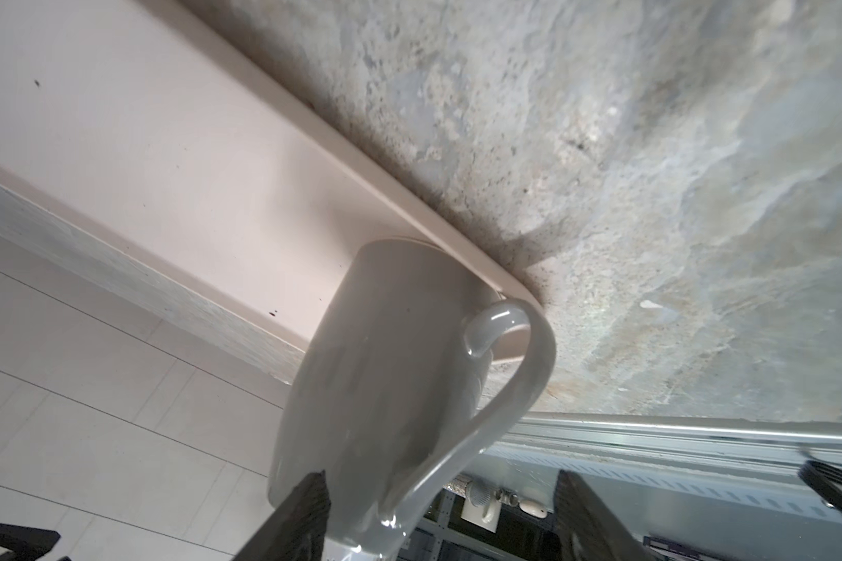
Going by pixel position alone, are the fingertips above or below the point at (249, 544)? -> Above.
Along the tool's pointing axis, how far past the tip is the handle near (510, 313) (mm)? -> Roughly 44 mm.
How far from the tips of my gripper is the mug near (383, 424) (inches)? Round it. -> Roughly 1 in.
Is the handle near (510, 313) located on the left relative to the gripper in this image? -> No.
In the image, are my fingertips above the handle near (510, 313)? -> No.
